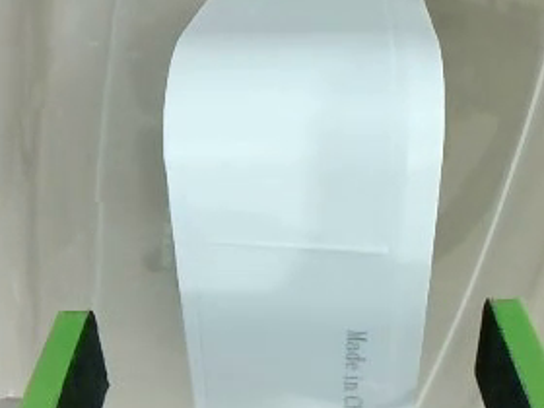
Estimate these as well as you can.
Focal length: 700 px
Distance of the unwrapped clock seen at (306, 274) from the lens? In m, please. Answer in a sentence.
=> Along the camera's viewing axis, the unwrapped clock seen at (306, 274) is 0.128 m out.
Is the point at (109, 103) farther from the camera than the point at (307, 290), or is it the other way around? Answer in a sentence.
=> Comparing the point at (109, 103) with the point at (307, 290), the object at greater depth is the point at (109, 103).
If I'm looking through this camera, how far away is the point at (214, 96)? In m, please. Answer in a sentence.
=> The camera depth at the point at (214, 96) is 0.115 m.
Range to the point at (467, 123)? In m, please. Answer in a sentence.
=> The camera depth at the point at (467, 123) is 0.189 m.
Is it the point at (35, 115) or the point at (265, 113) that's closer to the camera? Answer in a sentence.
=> Of the point at (35, 115) and the point at (265, 113), the shallower in depth is the point at (265, 113).
